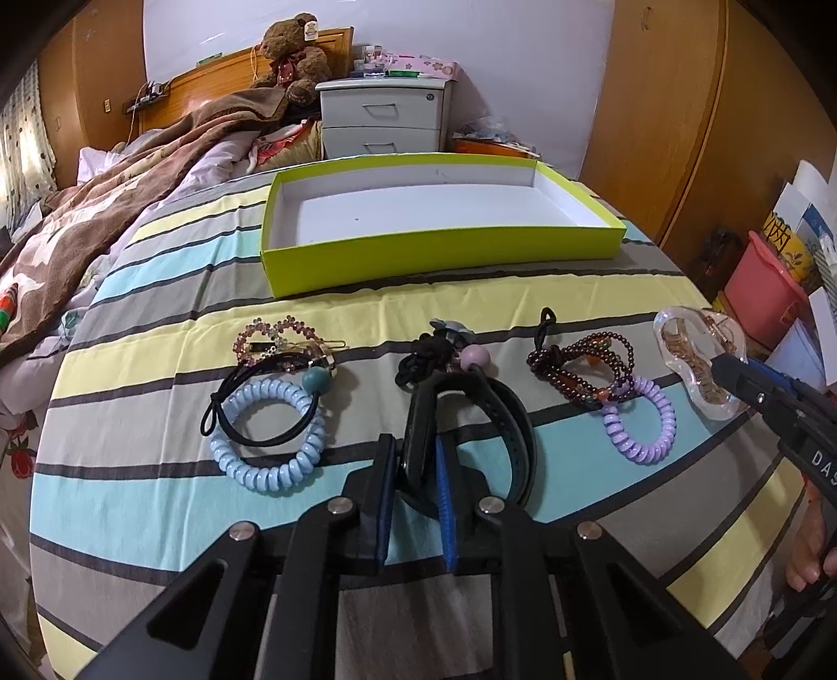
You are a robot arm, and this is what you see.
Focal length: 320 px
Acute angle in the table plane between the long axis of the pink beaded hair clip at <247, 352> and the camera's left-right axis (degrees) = 4 degrees
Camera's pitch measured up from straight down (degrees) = 40 degrees
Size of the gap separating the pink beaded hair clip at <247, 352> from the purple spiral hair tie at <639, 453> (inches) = 5.2 inches
